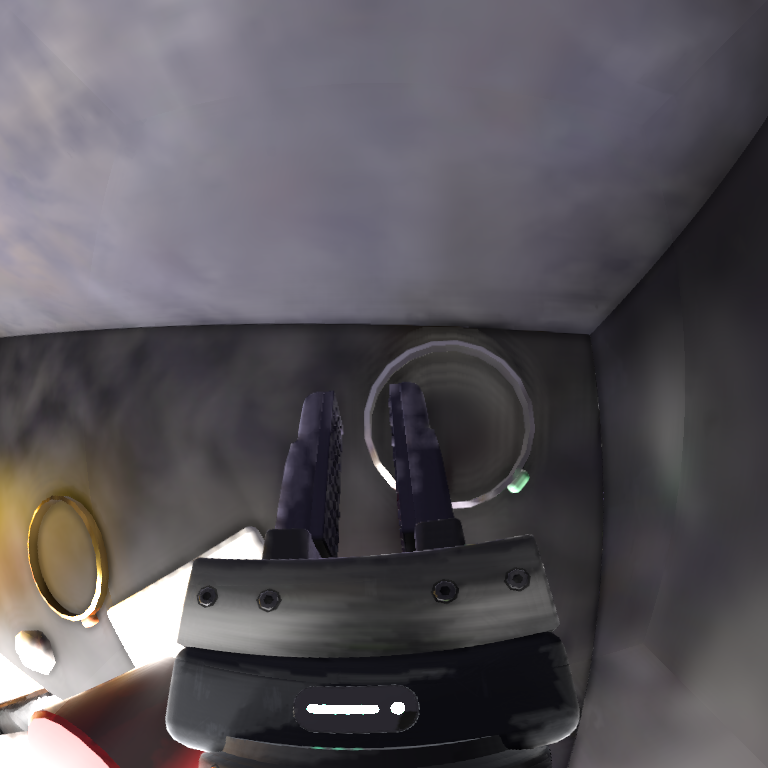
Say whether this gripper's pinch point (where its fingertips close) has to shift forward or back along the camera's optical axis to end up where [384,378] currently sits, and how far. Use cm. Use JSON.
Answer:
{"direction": "forward", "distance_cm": 1.9}

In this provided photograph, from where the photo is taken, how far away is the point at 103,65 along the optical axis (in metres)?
0.045

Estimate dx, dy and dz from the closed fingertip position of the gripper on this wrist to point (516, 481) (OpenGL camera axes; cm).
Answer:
(5.6, -2.9, -0.3)

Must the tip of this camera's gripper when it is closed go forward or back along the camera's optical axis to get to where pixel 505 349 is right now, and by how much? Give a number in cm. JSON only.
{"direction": "forward", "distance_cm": 2.6}

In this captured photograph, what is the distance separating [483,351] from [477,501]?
5.9 cm

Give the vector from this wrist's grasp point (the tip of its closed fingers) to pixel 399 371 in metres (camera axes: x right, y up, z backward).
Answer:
(0.013, 0.012, -0.026)

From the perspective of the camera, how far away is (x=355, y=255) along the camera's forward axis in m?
0.117

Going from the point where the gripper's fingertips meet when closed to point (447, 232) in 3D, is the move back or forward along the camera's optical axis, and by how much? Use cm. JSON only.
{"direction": "back", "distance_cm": 2.6}

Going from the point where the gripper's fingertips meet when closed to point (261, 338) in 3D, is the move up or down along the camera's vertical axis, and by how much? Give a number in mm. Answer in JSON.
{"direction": "up", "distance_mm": 28}

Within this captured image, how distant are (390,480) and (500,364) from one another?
0.063m

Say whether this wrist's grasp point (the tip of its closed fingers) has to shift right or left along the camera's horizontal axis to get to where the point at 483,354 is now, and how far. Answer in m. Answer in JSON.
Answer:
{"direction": "right", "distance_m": 0.047}

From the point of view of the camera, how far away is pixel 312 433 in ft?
0.356

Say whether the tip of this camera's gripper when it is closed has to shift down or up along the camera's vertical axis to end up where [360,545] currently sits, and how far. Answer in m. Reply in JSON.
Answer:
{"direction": "down", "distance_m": 0.054}

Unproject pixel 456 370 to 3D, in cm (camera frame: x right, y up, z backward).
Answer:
(3.0, 0.6, -15.5)

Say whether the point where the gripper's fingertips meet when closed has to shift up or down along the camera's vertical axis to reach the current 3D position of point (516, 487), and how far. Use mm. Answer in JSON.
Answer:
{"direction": "down", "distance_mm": 31}

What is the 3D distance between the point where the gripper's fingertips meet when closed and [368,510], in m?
0.042

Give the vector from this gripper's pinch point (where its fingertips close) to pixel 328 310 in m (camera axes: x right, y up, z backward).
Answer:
(-0.016, 0.038, -0.024)

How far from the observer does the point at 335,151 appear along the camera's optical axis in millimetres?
77

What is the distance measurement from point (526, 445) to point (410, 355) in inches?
2.27

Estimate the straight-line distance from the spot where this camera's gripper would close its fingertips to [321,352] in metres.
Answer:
0.042
